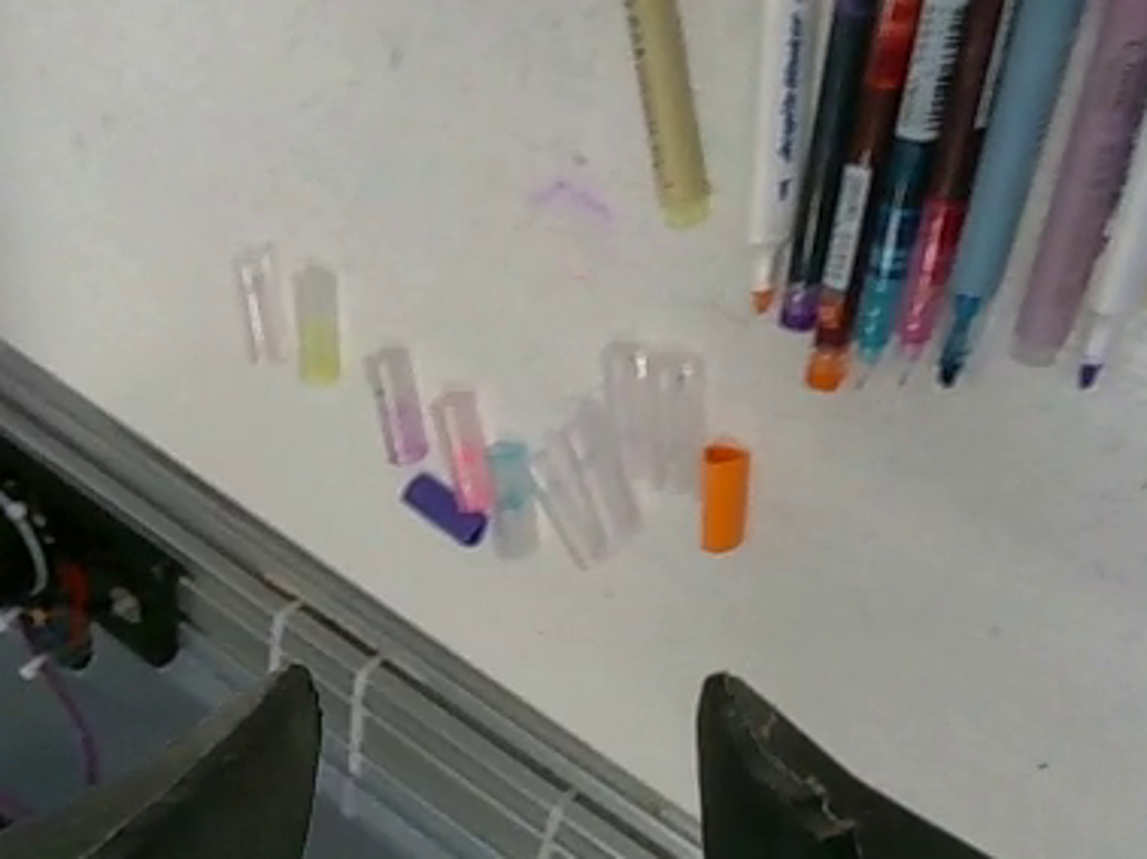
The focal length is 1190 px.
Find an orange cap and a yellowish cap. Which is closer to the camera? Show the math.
Orange cap: at (723, 496), depth ≈ 34.0 cm
Yellowish cap: at (317, 323), depth ≈ 41.0 cm
Compare the depths: 34.0 < 41.0
Answer: orange cap
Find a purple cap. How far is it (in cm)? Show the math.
Pixel: (444, 511)
Endpoints: (411, 482), (480, 537)
Size in pixels = sqrt((480 - 411)^2 + (537 - 482)^2) = 88 px
Actual size ≈ 3.2 cm
Depth = focal length * actual size / size in pixels = 1190 * 3.2 / 88 = 43.3 cm
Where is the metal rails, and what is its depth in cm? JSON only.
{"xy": [341, 684], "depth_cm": 51.8}
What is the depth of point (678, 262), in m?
0.323
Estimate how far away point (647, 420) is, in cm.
34.8
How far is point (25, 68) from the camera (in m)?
0.440
